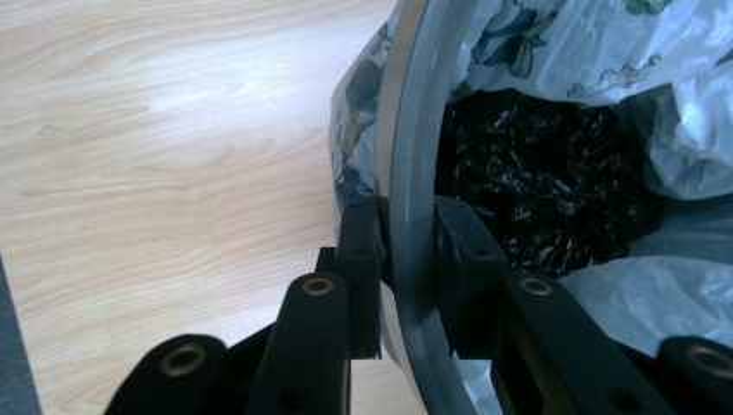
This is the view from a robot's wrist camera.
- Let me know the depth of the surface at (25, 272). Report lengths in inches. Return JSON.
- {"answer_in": 15.0}
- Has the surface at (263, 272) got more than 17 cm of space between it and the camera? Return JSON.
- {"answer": true}
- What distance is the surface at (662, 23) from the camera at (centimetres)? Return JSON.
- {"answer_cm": 15.0}
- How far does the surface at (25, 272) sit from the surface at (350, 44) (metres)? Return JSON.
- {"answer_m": 0.410}
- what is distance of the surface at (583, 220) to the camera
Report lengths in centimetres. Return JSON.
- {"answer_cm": 27.8}
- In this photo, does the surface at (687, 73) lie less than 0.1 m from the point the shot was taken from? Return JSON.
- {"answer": false}
